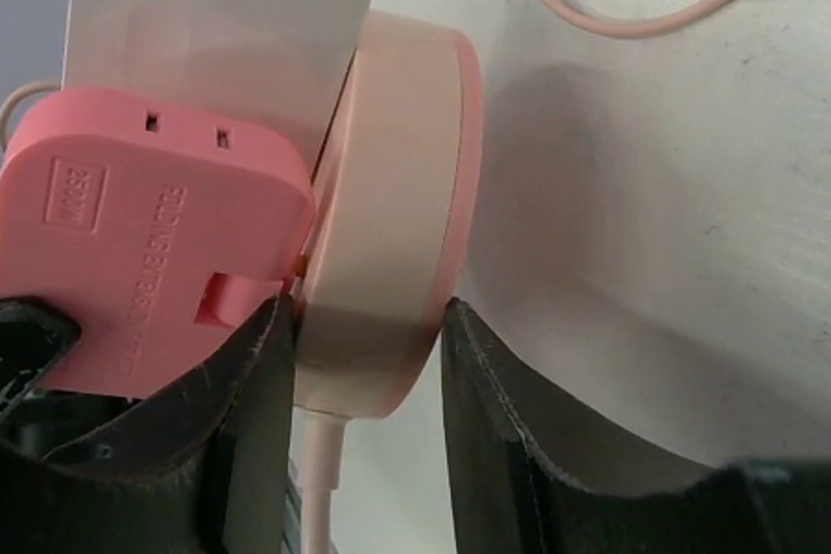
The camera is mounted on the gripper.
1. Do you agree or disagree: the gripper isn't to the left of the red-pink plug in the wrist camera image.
agree
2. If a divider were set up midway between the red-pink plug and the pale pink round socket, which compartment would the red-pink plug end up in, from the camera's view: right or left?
left
